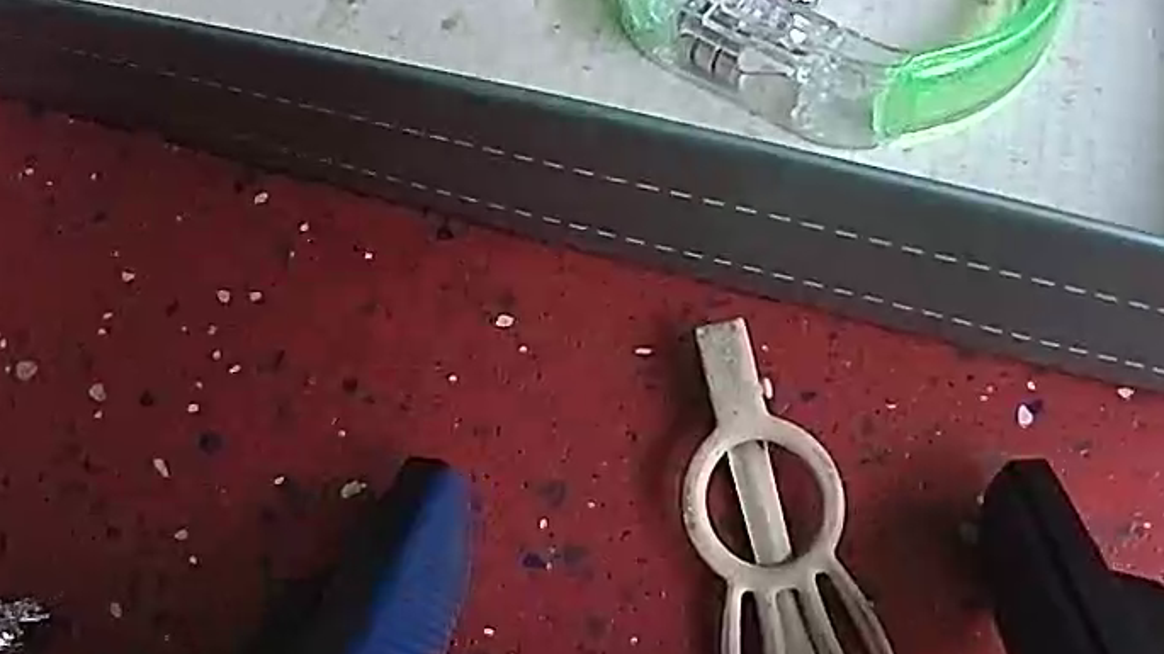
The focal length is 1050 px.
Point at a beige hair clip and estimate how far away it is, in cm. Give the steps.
Pixel: (789, 576)
Edge pixels: (702, 563), (844, 523)
Size in the image = sqrt((844 - 702)^2 + (563 - 523)^2) = 148 px
Actual size ≈ 1.7 cm
Depth = focal length * actual size / size in the image = 1050 * 1.7 / 148 = 12.1 cm
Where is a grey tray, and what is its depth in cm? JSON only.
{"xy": [480, 152], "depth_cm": 12.6}
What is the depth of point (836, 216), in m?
0.118
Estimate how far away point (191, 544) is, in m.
0.122
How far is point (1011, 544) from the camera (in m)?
0.105
